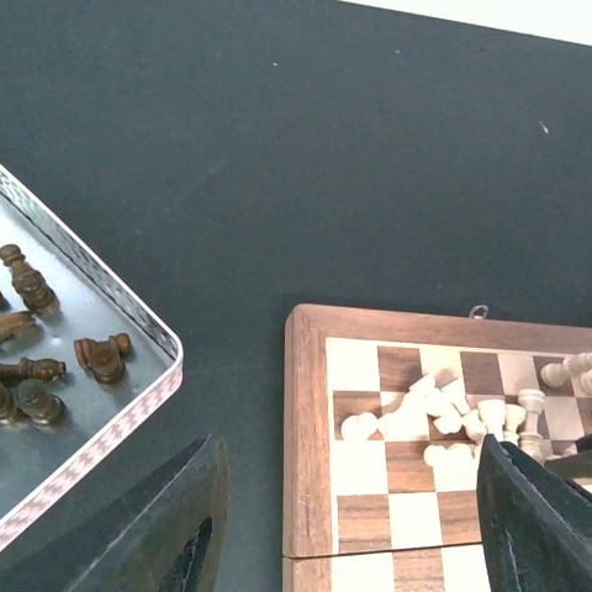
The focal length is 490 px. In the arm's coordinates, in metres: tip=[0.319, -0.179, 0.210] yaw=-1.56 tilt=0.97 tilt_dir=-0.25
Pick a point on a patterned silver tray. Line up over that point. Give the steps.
Patterned silver tray: at (33, 465)
Spot straight below the gripper: (225, 517)
Error right in the picture ≈ -0.099 m
Error up in the picture ≈ 0.020 m
Picture right, in the arm's axes = (cos(yaw), sin(yaw)) = (cos(-1.56), sin(-1.56)) = (0.011, -1.000)
Picture up, in the arm's axes = (-sin(yaw), cos(yaw)) = (1.000, 0.011)
Move = error right * picture right + error up * picture up = -0.099 * (0.011, -1.000) + 0.020 * (1.000, 0.011) = (0.019, 0.099) m
New position = tip + move = (0.319, -0.179) + (0.019, 0.099) = (0.338, -0.080) m
Length of the move = sqrt(0.019^2 + 0.099^2) = 0.101 m
Lined up to begin with (within 0.02 m)? 0.101 >= 0.02, so no
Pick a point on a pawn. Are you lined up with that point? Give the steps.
Pawn: at (31, 286)
Spot straight below the gripper: (225, 517)
Error right in the picture ≈ -0.118 m
Error up in the picture ≈ 0.105 m
Picture right, in the arm's axes = (cos(yaw), sin(yaw)) = (cos(-1.56), sin(-1.56)) = (0.011, -1.000)
Picture up, in the arm's axes = (-sin(yaw), cos(yaw)) = (1.000, 0.011)
Move = error right * picture right + error up * picture up = -0.118 * (0.011, -1.000) + 0.105 * (1.000, 0.011) = (0.104, 0.119) m
New position = tip + move = (0.319, -0.179) + (0.104, 0.119) = (0.423, -0.060) m
Length of the move = sqrt(0.104^2 + 0.119^2) = 0.158 m
Lined up (within 0.02 m)? 0.158 >= 0.02, so no
